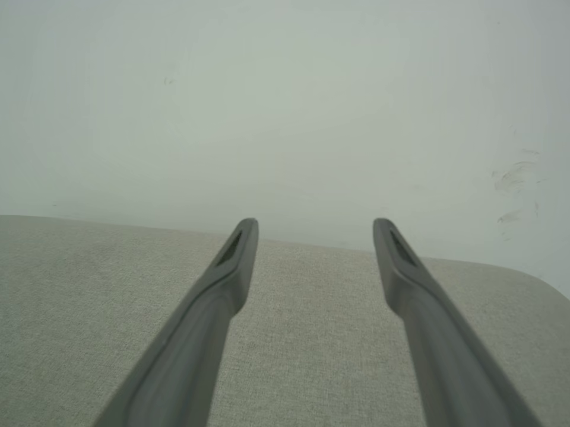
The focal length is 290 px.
> quick q: the point at (343,28) farther from cam than the point at (126,40)? (Y/N)
N
> For this image, determine the depth of the point at (435,208). Report lengths in cm.
Approx. 61.3 centimeters
> Are the camera and the point at (107,137) separated by more than 30 centimeters? (Y/N)
Y
> The point at (35,272) from the point at (437,176), distance? Report lengths in cm.
Approx. 69.4 centimeters
> How far is the point at (35,272) beyond the point at (328,361) as seen from the camera? Report lengths in cm.
Approx. 12.4 centimeters
> Find the distance between the point at (437,176) and the camera. Report lengths in cm.
Approx. 58.9 centimeters
> Length of the straight line joining the point at (343,28) and the point at (435,208)? Report lengths in cm.
Approx. 41.4 centimeters
